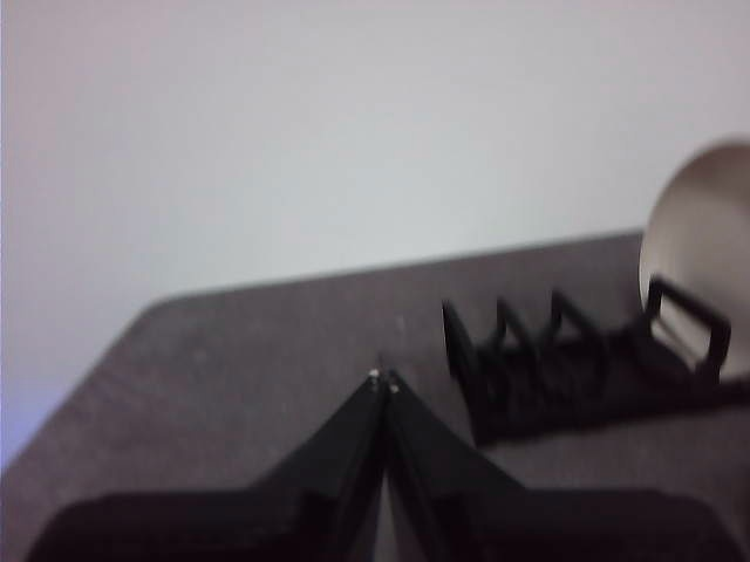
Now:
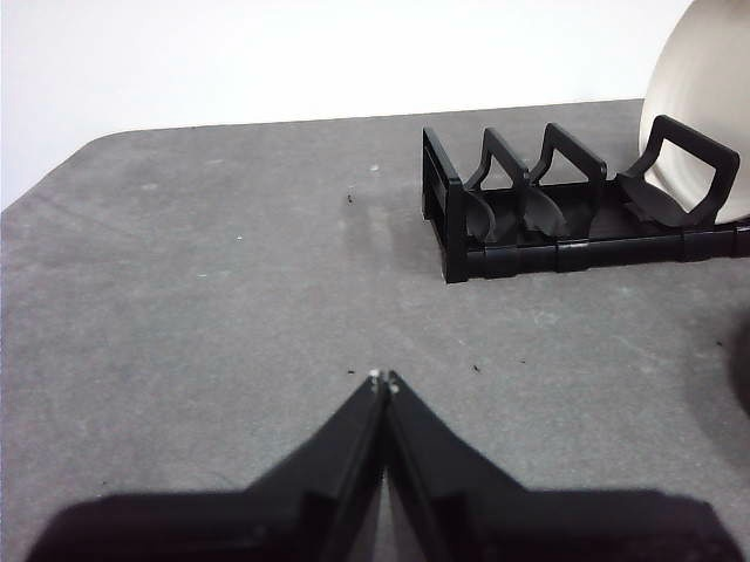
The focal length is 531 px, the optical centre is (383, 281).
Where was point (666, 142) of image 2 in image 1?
[664, 296]
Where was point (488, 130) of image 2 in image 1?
[499, 300]
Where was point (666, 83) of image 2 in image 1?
[658, 243]
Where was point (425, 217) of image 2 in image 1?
[451, 376]
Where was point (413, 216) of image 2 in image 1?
[439, 375]
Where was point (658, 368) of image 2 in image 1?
hidden
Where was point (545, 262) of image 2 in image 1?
[566, 422]
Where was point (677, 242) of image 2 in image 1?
[687, 399]
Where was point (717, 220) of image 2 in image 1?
[720, 377]
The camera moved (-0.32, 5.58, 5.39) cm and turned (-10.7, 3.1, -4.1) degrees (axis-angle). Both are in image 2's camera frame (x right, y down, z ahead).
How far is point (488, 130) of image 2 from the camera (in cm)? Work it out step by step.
In image 1: (499, 300)
Lens distortion: small
With the camera's turn undone = (499, 300) rotated by (10.7, -3.1, 4.1) degrees = (472, 208)
Parallax in y = 208 - 130 = 78 px
Pixels from centre = 208 - 281 = -73 px
Depth = (focal length × move down - pixels from centre × move ahead) / parallax = (531 × 5.58 - (-73) × 5.39) / 78 = (2962.98 - (-393.47)) / 78 = 3356.45 / 78 = 43.0 cm
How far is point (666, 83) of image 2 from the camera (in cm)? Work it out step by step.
In image 1: (658, 243)
Lens distortion: small
With the camera's turn undone = (658, 243) rotated by (10.7, -3.1, 4.1) degrees = (635, 162)
Parallax in y = 162 - 83 = 79 px
Pixels from centre = 162 - 281 = -119 px
Depth = (focal length × move down - pixels from centre × move ahead) / parallax = (531 × 5.58 - (-119) × 5.39) / 79 = (2962.98 - (-641.41)) / 79 = 3604.39 / 79 = 45.6 cm
